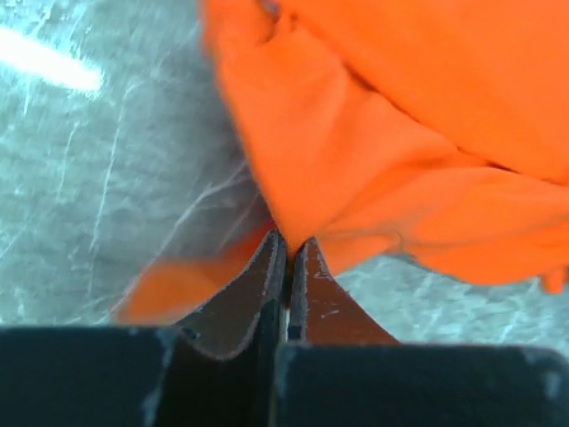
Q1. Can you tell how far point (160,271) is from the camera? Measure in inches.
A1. 11.9in.

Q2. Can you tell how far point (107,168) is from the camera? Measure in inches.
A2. 11.2in.

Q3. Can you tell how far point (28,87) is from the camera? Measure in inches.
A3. 10.4in.

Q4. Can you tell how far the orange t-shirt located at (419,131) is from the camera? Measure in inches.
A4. 12.5in.

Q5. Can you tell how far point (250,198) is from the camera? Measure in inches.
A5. 12.6in.

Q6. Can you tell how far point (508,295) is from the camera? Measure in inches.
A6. 16.8in.

